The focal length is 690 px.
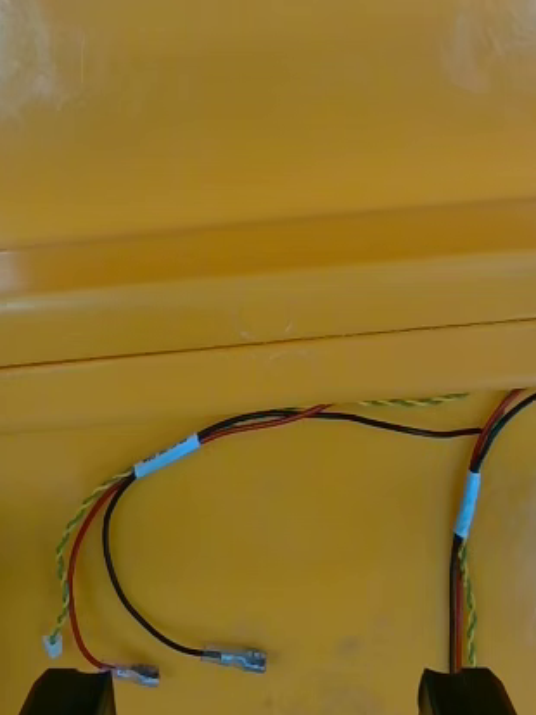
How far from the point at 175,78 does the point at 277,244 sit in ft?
0.19

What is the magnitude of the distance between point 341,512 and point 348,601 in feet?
0.11

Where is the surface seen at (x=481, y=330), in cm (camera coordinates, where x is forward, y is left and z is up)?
(14.4, -4.5, 0.6)

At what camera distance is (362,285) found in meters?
0.14

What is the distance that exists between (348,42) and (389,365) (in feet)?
0.32

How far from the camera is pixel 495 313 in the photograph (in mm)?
144

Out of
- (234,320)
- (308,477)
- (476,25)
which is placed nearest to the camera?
(234,320)

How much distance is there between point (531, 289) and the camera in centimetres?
14.2

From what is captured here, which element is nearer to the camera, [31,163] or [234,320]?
[234,320]

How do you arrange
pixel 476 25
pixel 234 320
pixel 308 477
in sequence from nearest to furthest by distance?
pixel 234 320
pixel 476 25
pixel 308 477

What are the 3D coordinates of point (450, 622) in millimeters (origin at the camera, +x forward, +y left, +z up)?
(237, -64, -93)

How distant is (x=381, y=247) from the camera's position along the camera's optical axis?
0.16 m

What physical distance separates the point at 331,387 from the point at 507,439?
0.318 ft

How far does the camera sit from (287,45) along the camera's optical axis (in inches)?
7.33

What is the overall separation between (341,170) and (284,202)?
0.061 feet

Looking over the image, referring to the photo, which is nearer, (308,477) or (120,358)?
(120,358)

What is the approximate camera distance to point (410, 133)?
0.19 m

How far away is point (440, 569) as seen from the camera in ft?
0.76

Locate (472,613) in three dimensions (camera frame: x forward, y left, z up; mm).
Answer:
(235, -71, -89)

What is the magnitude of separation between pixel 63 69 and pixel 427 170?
0.11m

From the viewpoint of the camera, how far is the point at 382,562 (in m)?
0.23

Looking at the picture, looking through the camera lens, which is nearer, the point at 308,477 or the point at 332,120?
the point at 332,120

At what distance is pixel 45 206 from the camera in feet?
0.65
